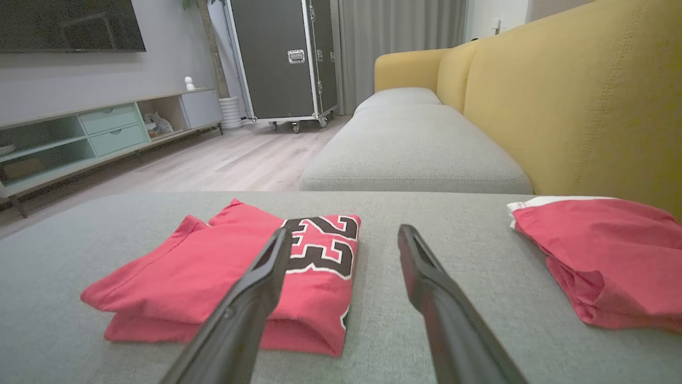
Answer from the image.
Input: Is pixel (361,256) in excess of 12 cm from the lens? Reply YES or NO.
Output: YES
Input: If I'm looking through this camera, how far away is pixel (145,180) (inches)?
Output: Around 69.3 in
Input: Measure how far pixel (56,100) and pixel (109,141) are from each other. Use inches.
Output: Around 16.7 in
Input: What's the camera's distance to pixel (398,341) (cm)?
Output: Around 19.2 cm
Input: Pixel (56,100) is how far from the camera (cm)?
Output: Around 167.6 cm
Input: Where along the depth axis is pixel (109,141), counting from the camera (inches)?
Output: Around 70.1 in
